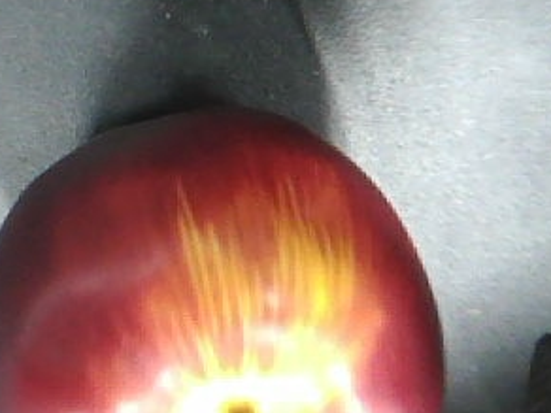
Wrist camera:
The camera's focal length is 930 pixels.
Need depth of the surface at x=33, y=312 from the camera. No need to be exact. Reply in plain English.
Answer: The range from the camera to the surface at x=33, y=312 is 13 cm.
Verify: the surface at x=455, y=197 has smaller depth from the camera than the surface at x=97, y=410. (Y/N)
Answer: N
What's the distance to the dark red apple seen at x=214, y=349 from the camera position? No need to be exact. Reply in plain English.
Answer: The distance from the camera to the dark red apple seen at x=214, y=349 comes out to 12 cm.
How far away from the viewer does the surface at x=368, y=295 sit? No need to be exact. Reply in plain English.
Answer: The surface at x=368, y=295 lies at roughly 13 cm from the camera.
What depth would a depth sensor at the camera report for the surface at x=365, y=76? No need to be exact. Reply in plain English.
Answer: From where the picture was taken, the surface at x=365, y=76 is about 18 cm away.
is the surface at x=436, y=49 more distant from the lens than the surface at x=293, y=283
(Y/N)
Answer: Y
